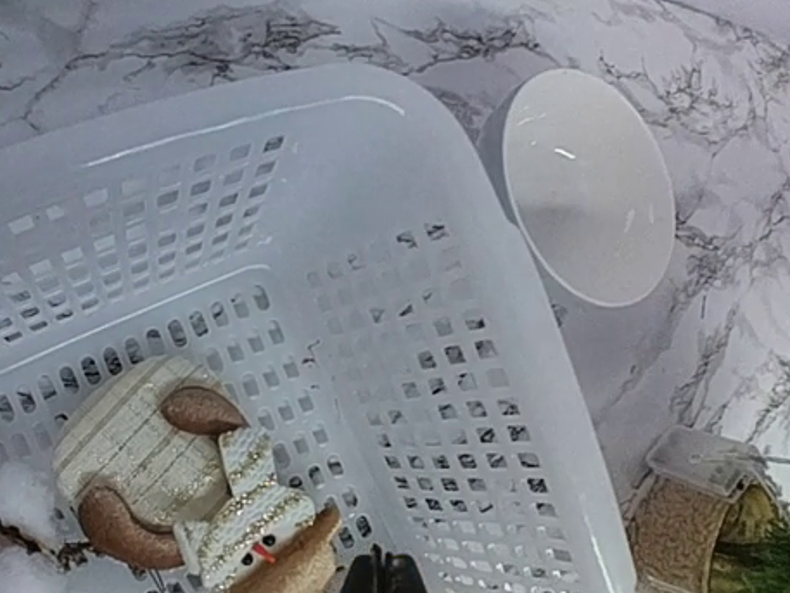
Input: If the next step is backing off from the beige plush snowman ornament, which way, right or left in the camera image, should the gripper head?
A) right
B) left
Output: A
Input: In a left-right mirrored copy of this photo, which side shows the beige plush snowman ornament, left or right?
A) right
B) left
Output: A
